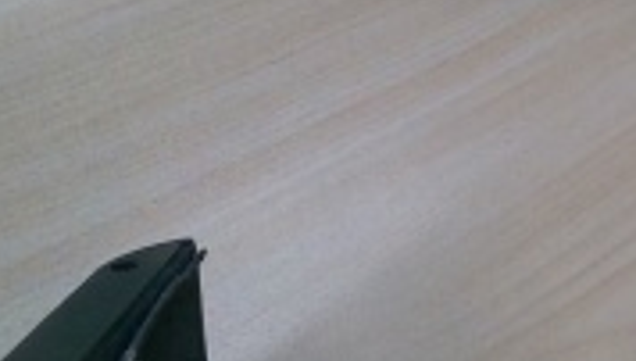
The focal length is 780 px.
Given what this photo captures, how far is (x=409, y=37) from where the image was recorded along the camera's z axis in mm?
184

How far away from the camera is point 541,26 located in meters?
0.20

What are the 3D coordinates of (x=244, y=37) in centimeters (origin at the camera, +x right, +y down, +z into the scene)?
(-1.5, -3.1, 17.4)

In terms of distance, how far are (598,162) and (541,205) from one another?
0.02m

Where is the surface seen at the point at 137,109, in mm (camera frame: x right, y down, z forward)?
(-35, -14, 159)

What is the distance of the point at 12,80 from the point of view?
0.16m

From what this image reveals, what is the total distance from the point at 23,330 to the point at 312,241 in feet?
0.17

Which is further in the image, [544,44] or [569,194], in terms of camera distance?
[544,44]

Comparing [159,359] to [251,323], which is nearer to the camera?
[159,359]

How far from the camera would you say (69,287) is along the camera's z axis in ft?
0.45

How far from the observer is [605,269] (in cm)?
16.0

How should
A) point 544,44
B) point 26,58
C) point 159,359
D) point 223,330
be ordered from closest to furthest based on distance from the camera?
point 159,359, point 223,330, point 26,58, point 544,44

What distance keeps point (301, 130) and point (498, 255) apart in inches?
1.90

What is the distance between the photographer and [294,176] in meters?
0.16

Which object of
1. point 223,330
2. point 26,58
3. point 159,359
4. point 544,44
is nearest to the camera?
point 159,359

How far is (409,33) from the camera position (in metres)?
0.18

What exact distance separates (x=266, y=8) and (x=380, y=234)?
0.197 feet

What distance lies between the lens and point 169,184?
0.15m

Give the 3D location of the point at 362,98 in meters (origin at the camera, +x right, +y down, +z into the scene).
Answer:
(0.010, -0.018, 0.171)

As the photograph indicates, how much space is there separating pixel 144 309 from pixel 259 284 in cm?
6.2

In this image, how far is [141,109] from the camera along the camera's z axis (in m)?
0.16

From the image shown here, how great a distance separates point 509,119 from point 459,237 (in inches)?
1.39

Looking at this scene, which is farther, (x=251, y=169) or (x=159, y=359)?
(x=251, y=169)
